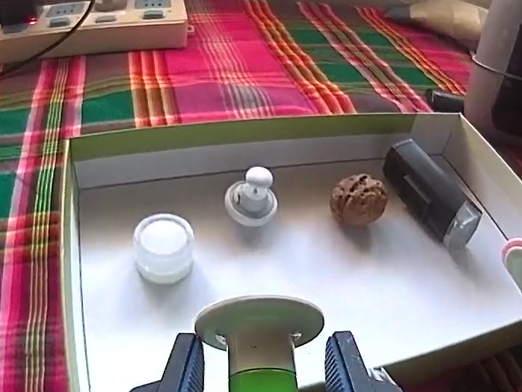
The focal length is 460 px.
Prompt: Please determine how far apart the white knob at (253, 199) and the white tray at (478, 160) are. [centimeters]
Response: ~15.0 cm

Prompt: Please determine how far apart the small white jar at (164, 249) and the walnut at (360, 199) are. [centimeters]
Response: ~9.8 cm

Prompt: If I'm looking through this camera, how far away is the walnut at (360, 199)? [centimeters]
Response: That's 22.4 cm.

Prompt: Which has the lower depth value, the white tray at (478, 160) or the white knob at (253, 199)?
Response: Looks like the white knob.

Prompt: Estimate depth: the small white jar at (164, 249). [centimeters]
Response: Close to 19.3 cm.

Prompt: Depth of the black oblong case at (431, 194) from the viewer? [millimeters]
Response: 233 mm or so.

